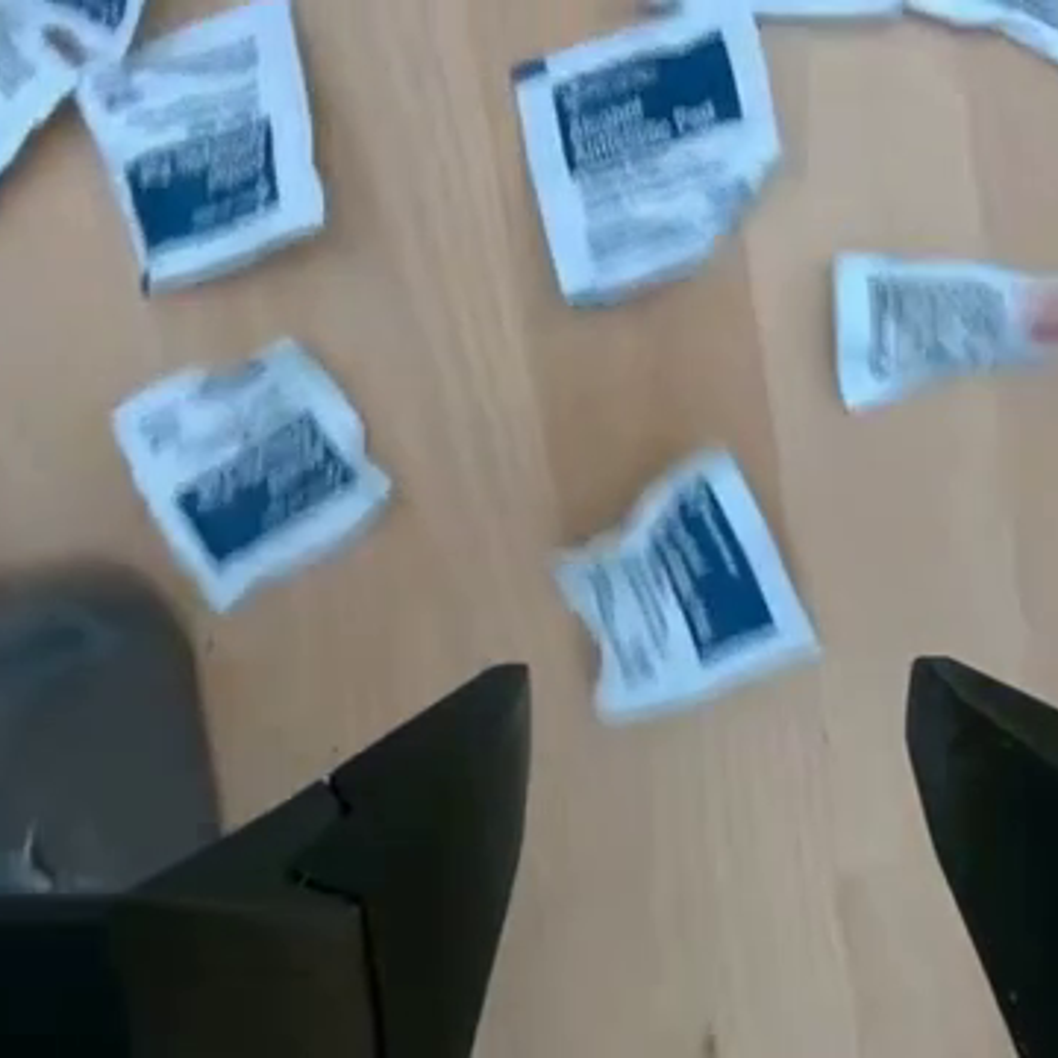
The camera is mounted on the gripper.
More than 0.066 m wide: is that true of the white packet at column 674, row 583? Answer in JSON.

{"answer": false}

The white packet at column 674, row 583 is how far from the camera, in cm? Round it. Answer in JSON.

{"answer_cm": 20}

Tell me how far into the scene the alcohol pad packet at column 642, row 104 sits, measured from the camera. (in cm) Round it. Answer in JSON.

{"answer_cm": 19}

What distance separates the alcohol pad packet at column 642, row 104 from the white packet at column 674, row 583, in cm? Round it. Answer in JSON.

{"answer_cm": 10}

